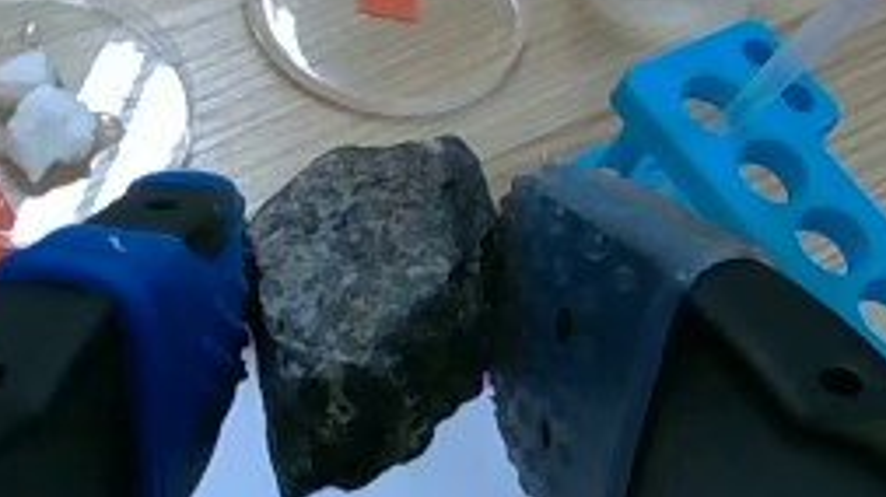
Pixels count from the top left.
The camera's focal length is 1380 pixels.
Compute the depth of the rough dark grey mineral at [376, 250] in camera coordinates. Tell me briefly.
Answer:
It's 5.7 inches away.
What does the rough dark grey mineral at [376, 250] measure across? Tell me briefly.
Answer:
I'd put it at 1.0 inches.
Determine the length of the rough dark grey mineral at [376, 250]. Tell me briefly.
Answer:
Best guess, 1.4 inches.
